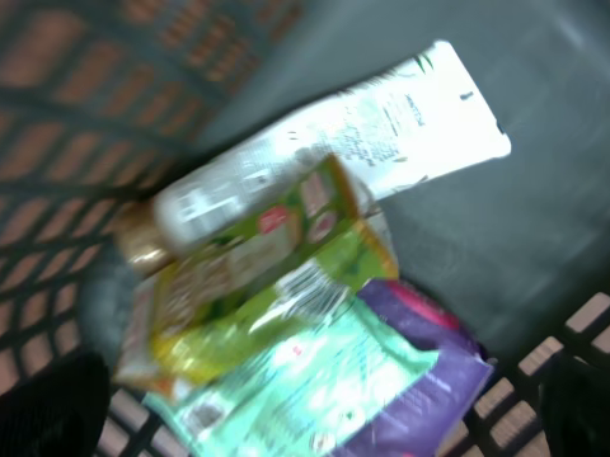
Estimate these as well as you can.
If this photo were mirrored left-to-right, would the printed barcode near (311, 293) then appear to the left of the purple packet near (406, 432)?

no

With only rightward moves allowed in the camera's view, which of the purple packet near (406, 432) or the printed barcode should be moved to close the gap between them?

the printed barcode

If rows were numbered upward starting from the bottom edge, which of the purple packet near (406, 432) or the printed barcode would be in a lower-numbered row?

the purple packet

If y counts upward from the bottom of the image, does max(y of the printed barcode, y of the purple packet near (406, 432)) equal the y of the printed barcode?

yes

